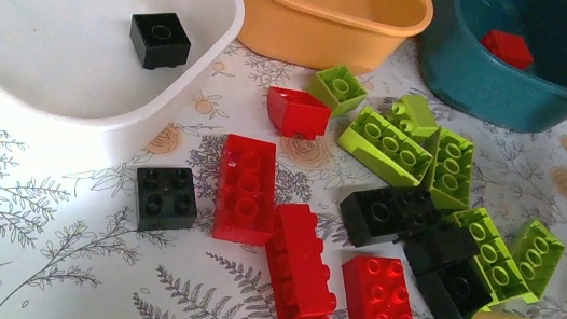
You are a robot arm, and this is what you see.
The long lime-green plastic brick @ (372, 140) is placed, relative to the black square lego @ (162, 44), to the right in this shot.
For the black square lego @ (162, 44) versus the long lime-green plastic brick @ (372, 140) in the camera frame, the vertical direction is up.
